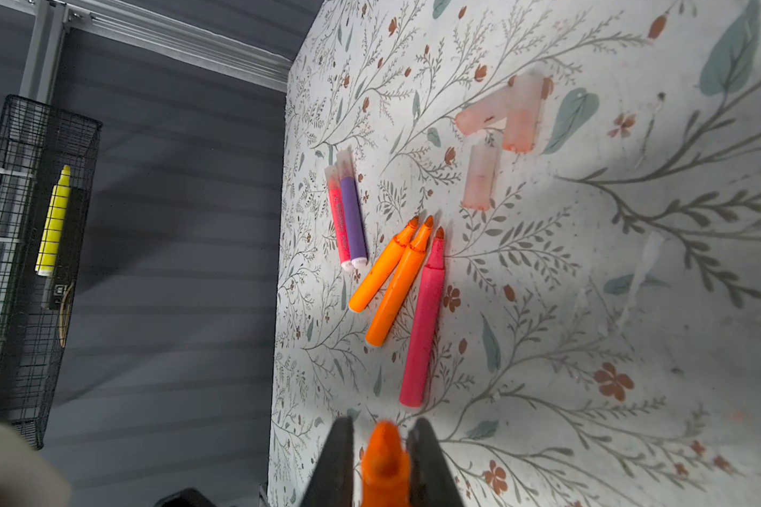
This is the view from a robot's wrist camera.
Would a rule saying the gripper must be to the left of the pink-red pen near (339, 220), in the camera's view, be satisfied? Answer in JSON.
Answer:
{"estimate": "no"}
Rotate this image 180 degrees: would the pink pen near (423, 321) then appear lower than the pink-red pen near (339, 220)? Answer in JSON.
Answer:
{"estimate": "no"}
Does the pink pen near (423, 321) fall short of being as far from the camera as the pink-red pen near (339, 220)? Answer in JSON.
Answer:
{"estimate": "yes"}
